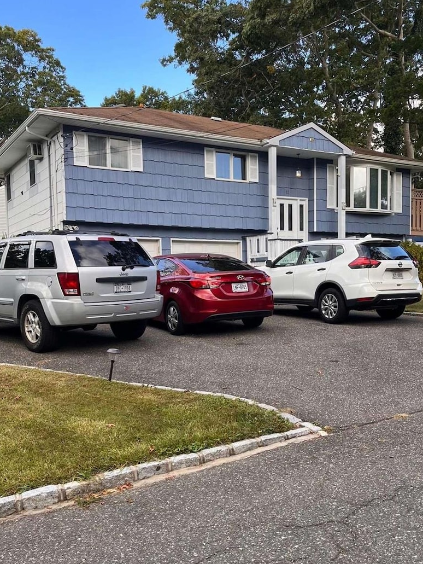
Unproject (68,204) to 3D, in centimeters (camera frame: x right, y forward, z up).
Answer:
(-448, 1705, 242)

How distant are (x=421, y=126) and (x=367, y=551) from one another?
73.1 feet

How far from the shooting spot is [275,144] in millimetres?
20313

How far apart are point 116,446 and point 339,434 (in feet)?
6.76

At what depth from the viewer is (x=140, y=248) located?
914 centimetres

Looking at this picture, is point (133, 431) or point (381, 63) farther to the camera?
point (381, 63)

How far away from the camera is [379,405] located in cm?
568

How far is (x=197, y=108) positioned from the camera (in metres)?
34.7

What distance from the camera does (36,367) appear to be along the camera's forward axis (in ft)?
24.2

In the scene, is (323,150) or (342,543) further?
(323,150)

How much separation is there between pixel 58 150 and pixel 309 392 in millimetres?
13995

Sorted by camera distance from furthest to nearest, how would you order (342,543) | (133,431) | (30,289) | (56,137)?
(56,137) > (30,289) > (133,431) > (342,543)

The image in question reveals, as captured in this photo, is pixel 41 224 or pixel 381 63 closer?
pixel 41 224

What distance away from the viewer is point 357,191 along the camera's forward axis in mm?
22942

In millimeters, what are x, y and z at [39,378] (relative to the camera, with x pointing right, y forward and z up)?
(-2103, 6524, -1187)

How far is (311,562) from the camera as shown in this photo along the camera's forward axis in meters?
2.83

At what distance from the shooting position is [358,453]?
172 inches

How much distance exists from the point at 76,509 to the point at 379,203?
72.3ft

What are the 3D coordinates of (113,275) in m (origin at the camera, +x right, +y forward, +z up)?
(-1.53, 8.44, 0.10)

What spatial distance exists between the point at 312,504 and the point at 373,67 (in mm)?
30241

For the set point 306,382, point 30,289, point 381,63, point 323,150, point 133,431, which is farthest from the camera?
point 381,63

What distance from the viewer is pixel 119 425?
16.1 feet

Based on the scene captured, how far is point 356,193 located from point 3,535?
21674 mm
